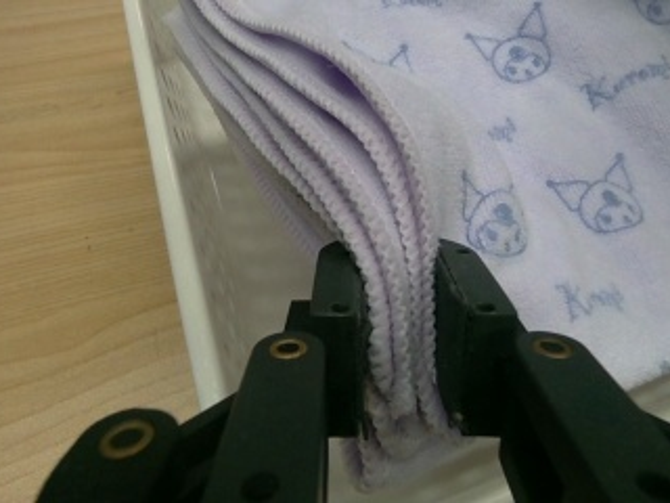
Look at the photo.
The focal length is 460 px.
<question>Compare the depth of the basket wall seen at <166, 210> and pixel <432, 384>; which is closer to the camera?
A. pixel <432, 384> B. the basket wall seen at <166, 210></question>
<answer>A</answer>
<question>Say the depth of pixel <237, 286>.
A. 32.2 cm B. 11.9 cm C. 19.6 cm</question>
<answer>C</answer>
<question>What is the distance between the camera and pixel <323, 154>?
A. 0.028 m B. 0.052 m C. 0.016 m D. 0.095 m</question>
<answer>D</answer>
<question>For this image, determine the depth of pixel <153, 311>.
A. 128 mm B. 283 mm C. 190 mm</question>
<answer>C</answer>
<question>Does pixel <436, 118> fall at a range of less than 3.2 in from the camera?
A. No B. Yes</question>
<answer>A</answer>
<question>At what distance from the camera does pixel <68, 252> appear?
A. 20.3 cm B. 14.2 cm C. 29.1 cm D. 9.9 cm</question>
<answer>A</answer>
